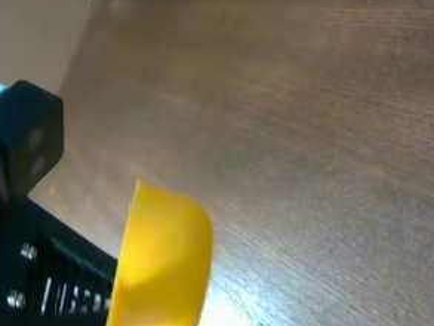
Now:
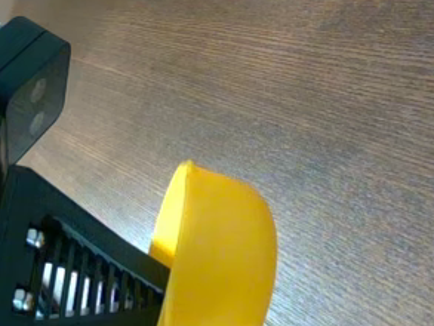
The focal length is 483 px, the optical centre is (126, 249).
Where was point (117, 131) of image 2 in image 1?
[165, 155]
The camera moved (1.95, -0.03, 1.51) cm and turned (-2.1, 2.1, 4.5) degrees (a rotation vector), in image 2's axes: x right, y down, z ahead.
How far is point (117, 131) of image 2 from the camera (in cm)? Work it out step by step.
Same point in image 1: (165, 155)
Lens distortion: small
Corrected for the turn = (165, 155) rotated by (2.1, -2.1, -4.5) degrees = (139, 135)
Disparity in x = 139 - 117 = 22 px
Pixels from centre = 139 - 126 = 13 px
Depth = (focal length * move right - pixels from centre * move ahead) / disparity = (483 * 1.95 - 13 * 1.51) / 22 = (941.85 - 19.63) / 22 = 922.22 / 22 = 41.9 cm
